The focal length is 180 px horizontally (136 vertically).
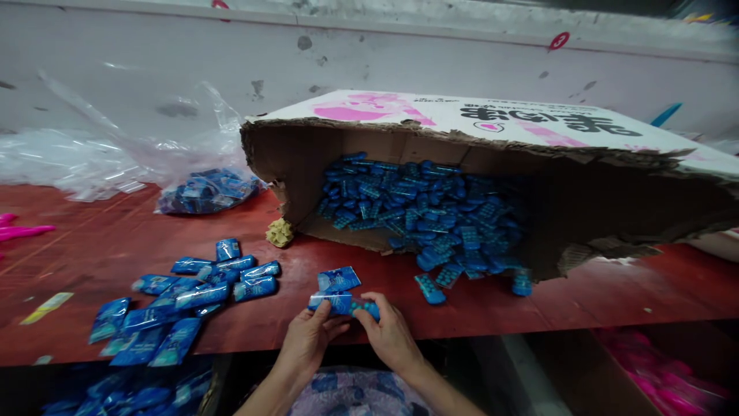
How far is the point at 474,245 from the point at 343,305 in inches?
13.33

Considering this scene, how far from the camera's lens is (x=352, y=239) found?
463 mm

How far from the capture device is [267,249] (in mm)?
439

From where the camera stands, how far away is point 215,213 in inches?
20.87

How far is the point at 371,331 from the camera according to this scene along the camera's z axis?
0.255 meters

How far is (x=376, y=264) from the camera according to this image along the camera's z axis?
41.2 cm

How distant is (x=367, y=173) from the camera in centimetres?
52.3

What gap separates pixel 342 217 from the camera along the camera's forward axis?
0.498 m

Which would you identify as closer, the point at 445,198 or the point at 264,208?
the point at 445,198

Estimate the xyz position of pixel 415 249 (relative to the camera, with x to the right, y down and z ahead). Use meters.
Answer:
(0.126, 0.135, 0.438)

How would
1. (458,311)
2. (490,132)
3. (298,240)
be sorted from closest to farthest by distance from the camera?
(490,132) → (458,311) → (298,240)

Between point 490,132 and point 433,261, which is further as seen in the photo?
point 433,261

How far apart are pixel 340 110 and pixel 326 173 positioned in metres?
0.243

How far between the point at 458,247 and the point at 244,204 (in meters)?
0.638

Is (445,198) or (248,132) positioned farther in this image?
(445,198)

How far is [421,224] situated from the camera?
441 mm

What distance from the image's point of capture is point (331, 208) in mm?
525

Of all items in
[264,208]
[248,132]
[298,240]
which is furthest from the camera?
[264,208]

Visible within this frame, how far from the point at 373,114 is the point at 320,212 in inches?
13.58

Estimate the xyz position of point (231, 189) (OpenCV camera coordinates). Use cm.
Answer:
(-36.7, -6.6, 50.0)

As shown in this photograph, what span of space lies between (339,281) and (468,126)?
410mm

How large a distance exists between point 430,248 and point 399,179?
237mm

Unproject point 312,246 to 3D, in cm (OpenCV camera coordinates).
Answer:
(-12.8, 12.9, 44.8)
